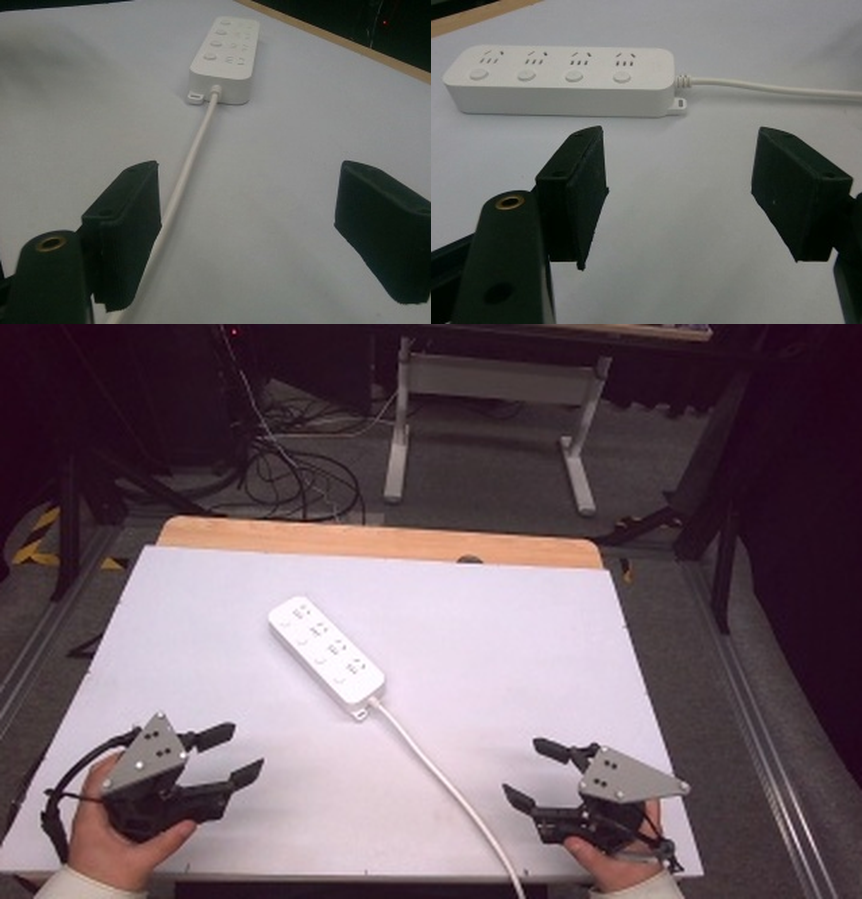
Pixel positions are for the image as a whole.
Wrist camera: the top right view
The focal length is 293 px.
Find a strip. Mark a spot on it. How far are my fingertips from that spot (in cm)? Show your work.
Where the fingertips would meet: pixel (686, 178), depth ≈ 11.2 cm
Strip: pixel (562, 77), depth ≈ 25.3 cm
Forward = object depth - fingertip depth = 25.3 - 11.2 = 14.1 cm
Right of the fingertips ≈ -9.5 cm
Down from the fingertips ≈ -8.0 cm
Total distance = √(forward² + right² + down²) = √(14.1² + (-9.5)² + (-8.0)²) = 18.8 cm
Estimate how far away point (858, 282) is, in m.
0.070
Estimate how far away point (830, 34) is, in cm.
37.2
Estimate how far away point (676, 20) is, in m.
0.391
